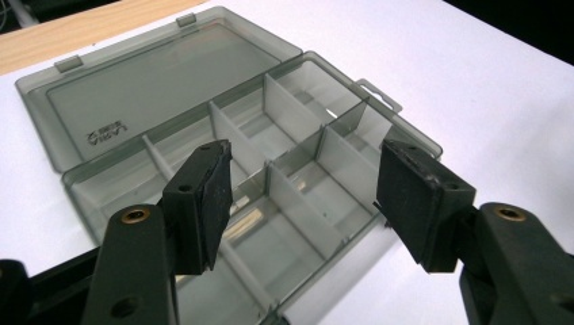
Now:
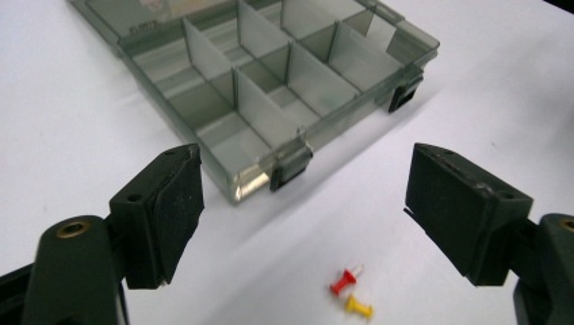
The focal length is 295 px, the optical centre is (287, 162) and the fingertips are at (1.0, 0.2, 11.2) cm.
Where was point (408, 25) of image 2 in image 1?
[405, 121]
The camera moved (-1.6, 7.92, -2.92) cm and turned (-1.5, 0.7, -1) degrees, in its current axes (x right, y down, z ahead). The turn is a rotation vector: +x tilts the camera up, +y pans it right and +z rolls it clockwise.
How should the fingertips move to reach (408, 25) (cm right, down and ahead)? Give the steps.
In image 1: (405, 121)
Lens distortion: small
Corrected for the turn = (405, 121) rotated by (1.5, -0.7, 1) degrees = (402, 115)
Disparity in y = 115 - 25 = 90 px
Pixels from centre = 115 - 162 = -47 px
Depth = (focal length × move down - pixels from centre × move ahead) / disparity = (295 × 7.92 - (-47) × (-2.92)) / 90 = (2336.4 - 137.24) / 90 = 2199.16 / 90 = 24.4 cm
Right of the camera ≈ 10.1 cm
Down from the camera ≈ -11.5 cm
Offset = (right, down, depth) - fingertips = (10.1, -11.5, 24.4) - (1.0, 0.2, 11.2) = (9.1, -11.7, 13.2) cm
Would closing now pinch that exact spot? no
